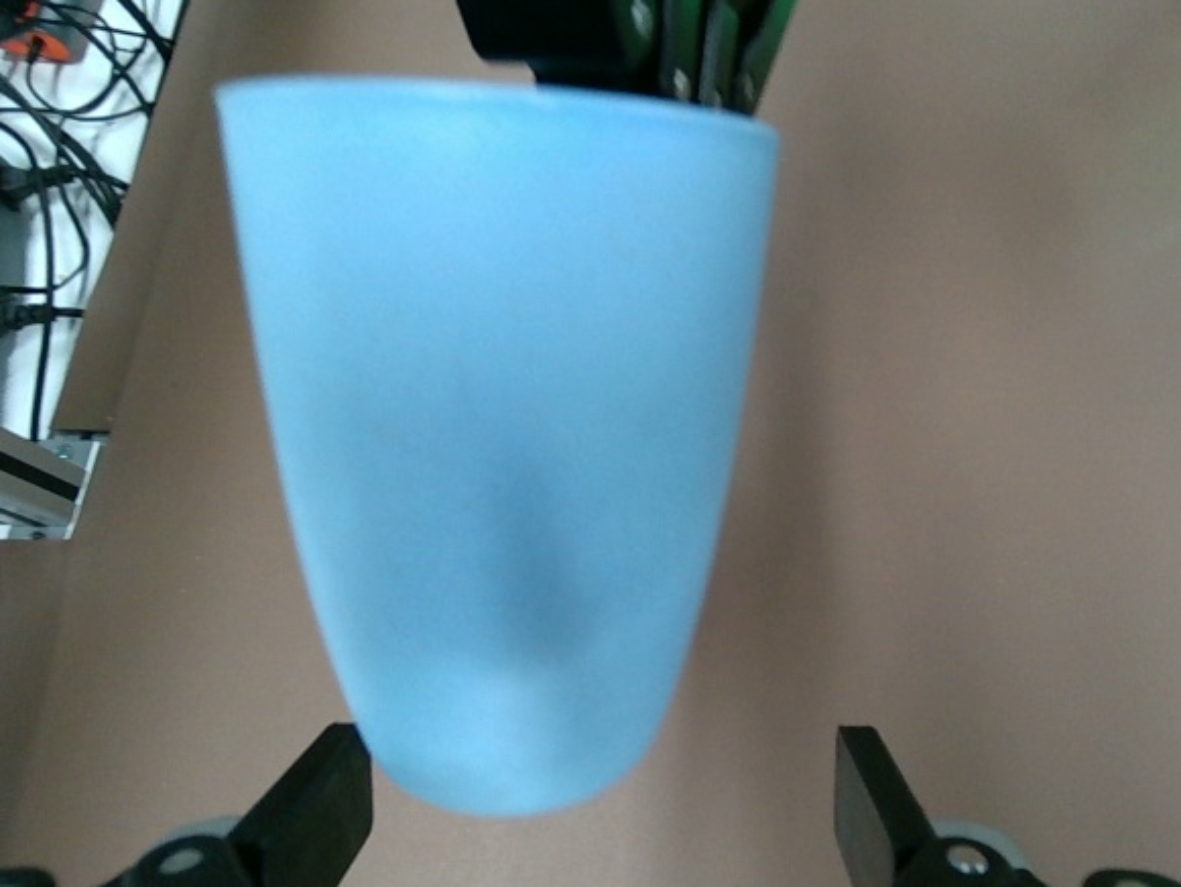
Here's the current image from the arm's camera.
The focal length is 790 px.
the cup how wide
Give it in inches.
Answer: 3.2
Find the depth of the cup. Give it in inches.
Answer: 4.5
